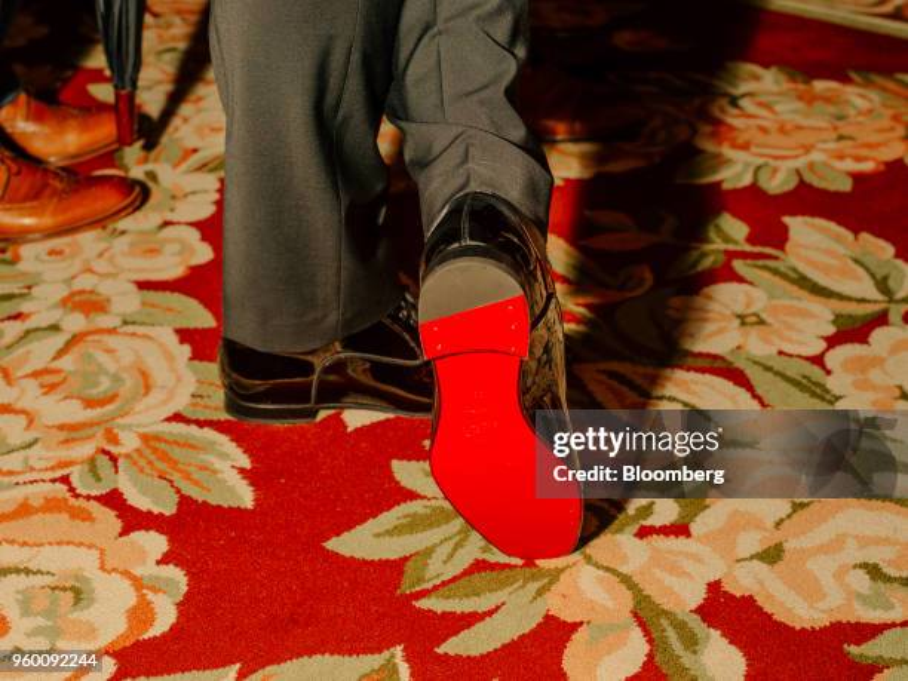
<question>distance camera the black leather dress shoe at column 497, row 377</question>
<answer>1.2 metres</answer>
<question>how far between the umbrella handle at column 126, row 116 and the black leather dress shoe at column 497, row 377</question>
<answer>0.9 metres</answer>
<question>Please tell me the depth of the umbrella handle at column 126, row 116 as seen from the camera.</question>
<answer>1.9 metres</answer>
<question>The spot at pixel column 178, row 273 — depth?</question>
<answer>1.7 metres</answer>
<question>What is the Euclidean distance between the spot at pixel column 180, row 387 and the spot at pixel column 754, row 543?</question>
<answer>0.6 metres</answer>
<question>How far into the scene is the spot at pixel column 180, row 387, counting from the camera?</question>
<answer>1.5 metres</answer>
